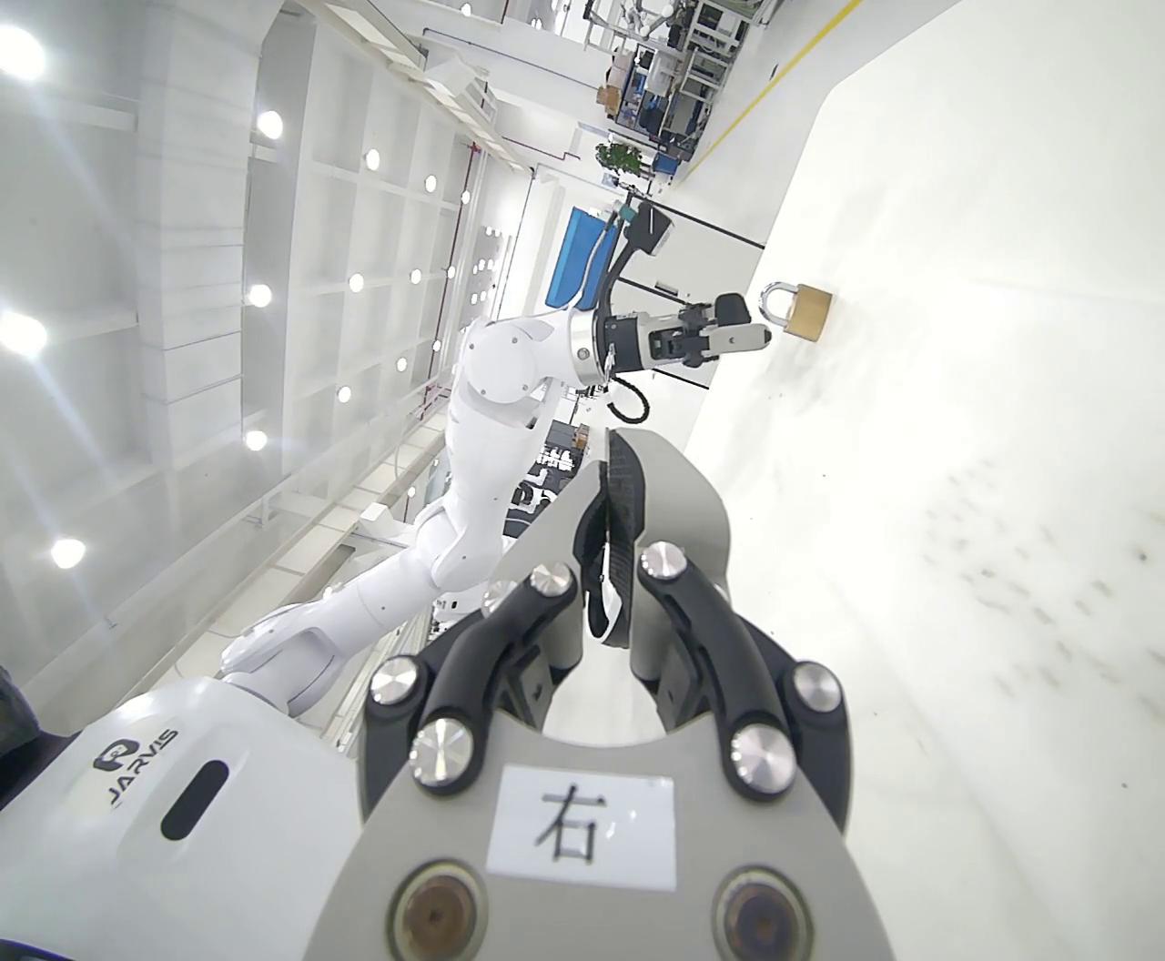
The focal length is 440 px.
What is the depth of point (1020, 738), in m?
0.16
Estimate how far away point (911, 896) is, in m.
0.18
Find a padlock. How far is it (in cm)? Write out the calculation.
Position in the image: (811, 305)
Edges: (785, 330), (800, 285)
Span in pixels = sqrt((800 - 785)**2 + (330 - 285)**2) = 47 px
Physical span ~ 4.3 cm
Depth = focal length * physical span / span in pixels = 440 * 4.3 / 47 = 40.3 cm
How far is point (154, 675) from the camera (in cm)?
332.7
